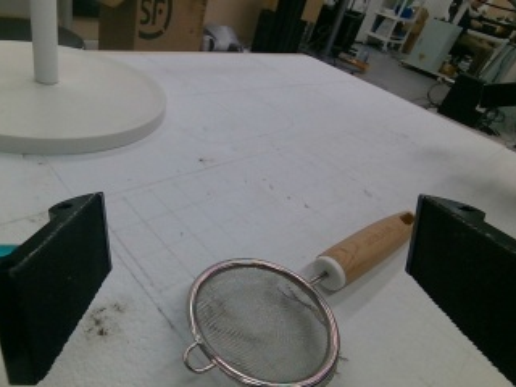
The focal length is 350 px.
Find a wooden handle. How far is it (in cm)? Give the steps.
Location: (363, 250)
Endpoints: (364, 230), (384, 259)
Size in the image = sqrt((384 - 364)^2 + (259 - 230)^2) = 35 px
Actual size: about 2.2 cm
Depth = focal length * actual size / size in the image = 350 * 2.2 / 35 = 22.0 cm
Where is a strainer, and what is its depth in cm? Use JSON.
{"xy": [260, 315], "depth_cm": 17.6}
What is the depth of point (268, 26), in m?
2.85
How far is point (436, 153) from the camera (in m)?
0.44
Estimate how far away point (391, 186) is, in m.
0.33
